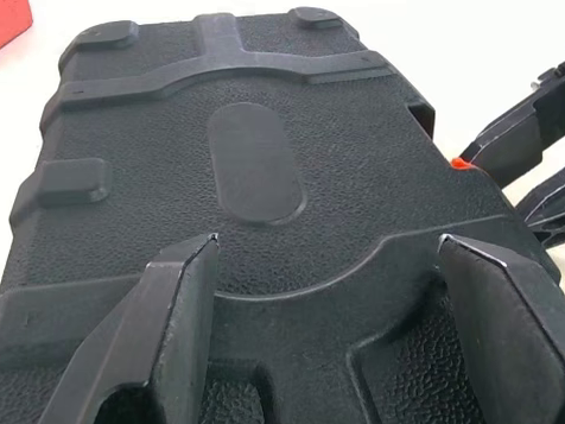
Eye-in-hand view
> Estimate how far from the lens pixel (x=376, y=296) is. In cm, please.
10.0
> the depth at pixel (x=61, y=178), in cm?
12.5
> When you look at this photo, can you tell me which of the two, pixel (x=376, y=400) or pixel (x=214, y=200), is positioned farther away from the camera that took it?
pixel (x=214, y=200)
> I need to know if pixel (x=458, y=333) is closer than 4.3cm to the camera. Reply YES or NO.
NO.
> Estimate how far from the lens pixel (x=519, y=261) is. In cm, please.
7.6
